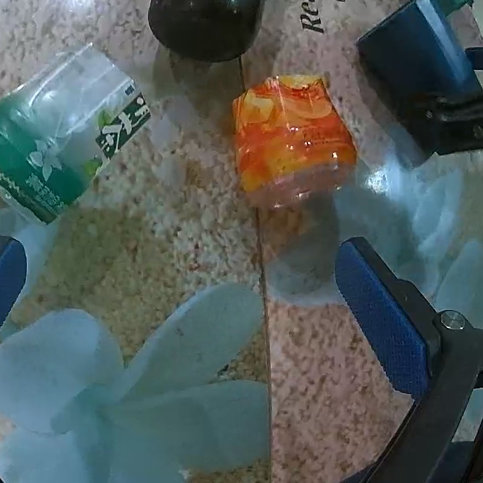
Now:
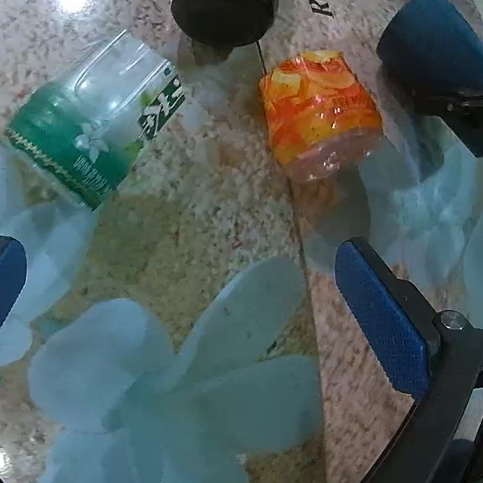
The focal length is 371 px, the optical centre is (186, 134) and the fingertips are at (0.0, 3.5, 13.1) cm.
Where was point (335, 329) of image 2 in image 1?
[290, 359]
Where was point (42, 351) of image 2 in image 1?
out of view
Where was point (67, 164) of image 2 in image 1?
[19, 180]
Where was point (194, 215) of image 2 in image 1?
[154, 233]
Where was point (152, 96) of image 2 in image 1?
[112, 115]
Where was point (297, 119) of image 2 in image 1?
[265, 146]
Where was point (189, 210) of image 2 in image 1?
[149, 228]
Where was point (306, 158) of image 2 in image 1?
[273, 187]
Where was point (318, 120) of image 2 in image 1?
[285, 151]
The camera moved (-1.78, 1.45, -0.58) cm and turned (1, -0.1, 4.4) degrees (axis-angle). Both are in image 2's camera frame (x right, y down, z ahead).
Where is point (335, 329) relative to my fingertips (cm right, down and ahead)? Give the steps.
In image 1: (290, 359)
Lens distortion: too large to triangulate
Depth ≈ 19.7 cm
Right of the camera ≈ 9.4 cm
Down from the camera ≈ 12.4 cm
Offset = (right, down, depth) − fingertips = (9.4, 12.4, 19.7) − (0.0, 3.5, 13.1) = (9.4, 8.9, 6.6) cm
Between the fingers? no
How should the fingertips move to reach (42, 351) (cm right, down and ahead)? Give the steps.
In image 1: out of view, so can't triangulate
Depth ≈ 17.1 cm
Right of the camera ≈ -8.1 cm
Down from the camera ≈ 12.3 cm
Offset = (right, down, depth) − fingertips = (-8.1, 12.3, 17.1) − (0.0, 3.5, 13.1) = (-8.1, 8.8, 4.0) cm
Between the fingers? no
